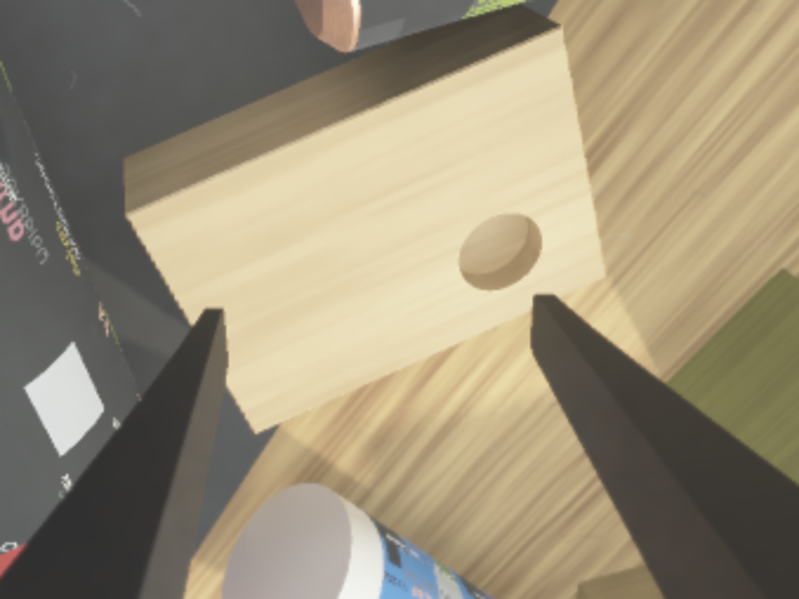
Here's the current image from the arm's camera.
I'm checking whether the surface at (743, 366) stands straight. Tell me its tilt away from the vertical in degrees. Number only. 0
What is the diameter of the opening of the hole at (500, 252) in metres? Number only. 0.021
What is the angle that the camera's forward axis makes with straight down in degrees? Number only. 39
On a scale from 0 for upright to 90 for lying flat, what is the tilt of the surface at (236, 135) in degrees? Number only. 0
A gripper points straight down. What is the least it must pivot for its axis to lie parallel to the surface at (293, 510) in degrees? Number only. 0
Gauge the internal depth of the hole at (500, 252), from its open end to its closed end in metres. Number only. 0.008
